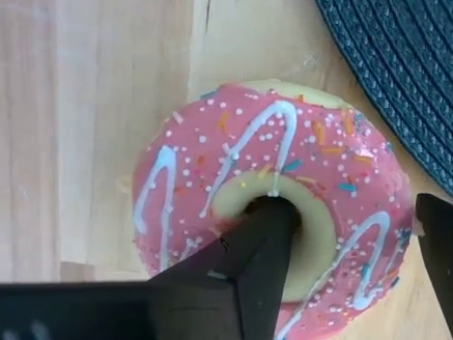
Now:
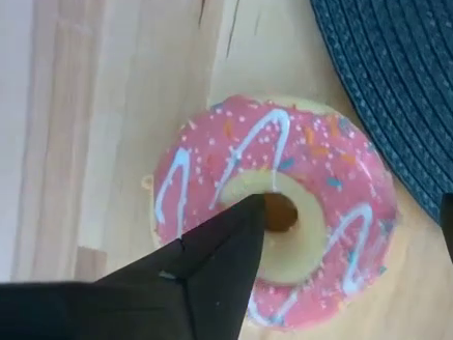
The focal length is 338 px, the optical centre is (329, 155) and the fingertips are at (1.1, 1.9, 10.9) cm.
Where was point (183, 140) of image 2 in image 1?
[168, 136]
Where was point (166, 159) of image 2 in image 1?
[147, 158]
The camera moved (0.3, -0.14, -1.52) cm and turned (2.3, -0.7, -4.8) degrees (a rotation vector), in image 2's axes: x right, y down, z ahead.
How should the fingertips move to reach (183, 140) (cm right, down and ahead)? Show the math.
Match in image 1: (168, 136)
Lens distortion: small
Without the rotation = (168, 136) rotated by (-2.3, 0.7, 4.8) degrees = (175, 137)
Parallax in x = 175 - 183 = -8 px, too small to triangulate
Depth ≈ 10.4 cm
Right of the camera = (x - centre x) × depth / focal length = (183 - 329) × 10.4 / 338 = -4.5 cm
Down from the camera = (y - centre y) × depth / focal length = (140 - 155) × 10.4 / 338 = -0.5 cm
From the fingertips = (right, down, depth) - fingertips = (-4.5, -0.5, 10.4) - (1.1, 1.9, 10.9) = (-5.6, -2.4, -0.5) cm
Is that point where the fingertips would close? no
